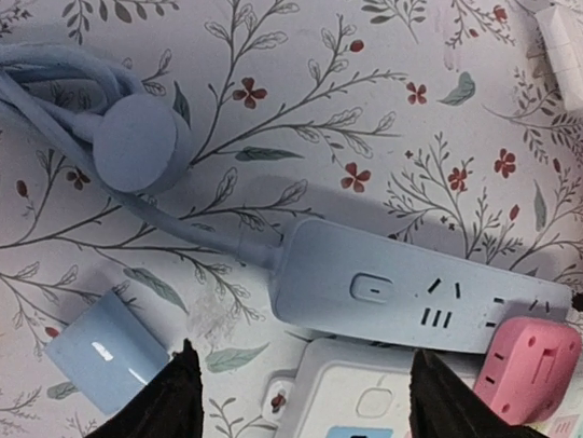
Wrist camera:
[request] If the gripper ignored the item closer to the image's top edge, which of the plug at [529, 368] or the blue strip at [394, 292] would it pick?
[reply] the plug
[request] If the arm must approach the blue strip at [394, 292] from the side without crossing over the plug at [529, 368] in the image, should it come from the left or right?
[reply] left
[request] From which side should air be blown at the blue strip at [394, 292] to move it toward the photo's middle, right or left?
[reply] right
